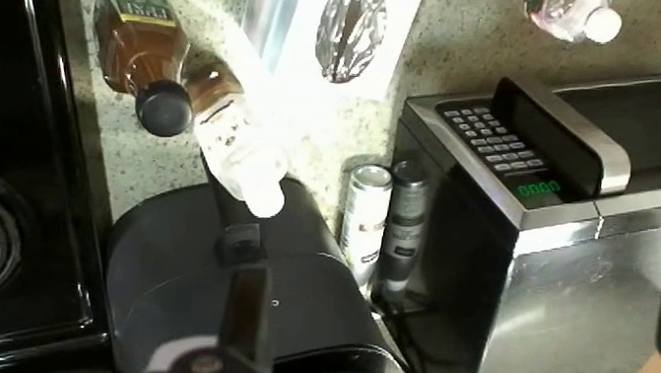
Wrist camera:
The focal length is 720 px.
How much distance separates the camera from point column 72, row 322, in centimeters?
It's 78.6cm away.
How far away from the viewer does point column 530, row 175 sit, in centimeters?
Estimated at 71.5cm.
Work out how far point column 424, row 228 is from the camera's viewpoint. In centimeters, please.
That's 88.9cm.
